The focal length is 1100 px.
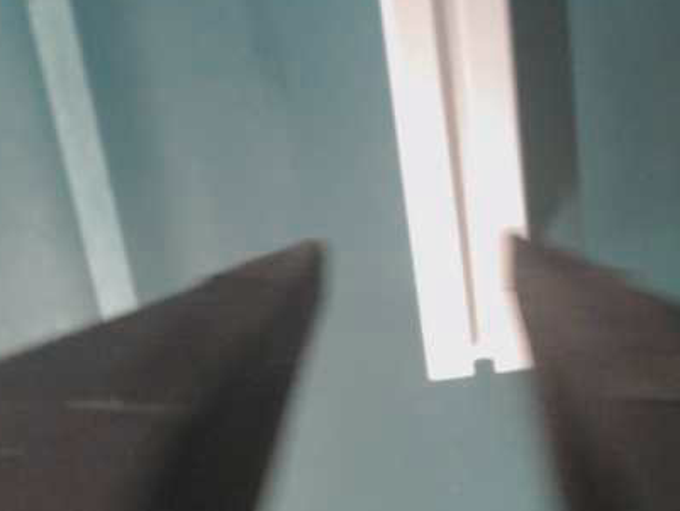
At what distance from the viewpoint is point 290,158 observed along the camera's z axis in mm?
322

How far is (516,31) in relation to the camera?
306mm

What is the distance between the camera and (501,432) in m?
0.357

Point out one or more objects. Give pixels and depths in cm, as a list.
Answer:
- pale tape strip (61, 89): 31.5 cm
- metal rail (445, 106): 25.8 cm

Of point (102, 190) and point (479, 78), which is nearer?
point (479, 78)

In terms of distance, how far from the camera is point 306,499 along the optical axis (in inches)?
14.51

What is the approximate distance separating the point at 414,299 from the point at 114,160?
9.9 cm

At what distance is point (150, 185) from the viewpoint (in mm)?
326

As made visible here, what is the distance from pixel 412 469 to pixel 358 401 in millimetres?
31

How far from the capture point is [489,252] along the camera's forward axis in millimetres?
276

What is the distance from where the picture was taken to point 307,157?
1.057ft

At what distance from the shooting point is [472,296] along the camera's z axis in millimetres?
282

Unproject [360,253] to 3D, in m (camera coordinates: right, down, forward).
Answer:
(0.006, -0.001, 0.334)

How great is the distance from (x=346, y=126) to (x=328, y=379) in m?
0.084

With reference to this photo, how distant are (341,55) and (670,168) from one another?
0.102 metres

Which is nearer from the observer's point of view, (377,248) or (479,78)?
(479,78)

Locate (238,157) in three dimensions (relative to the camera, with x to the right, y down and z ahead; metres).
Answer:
(-0.030, -0.029, 0.322)
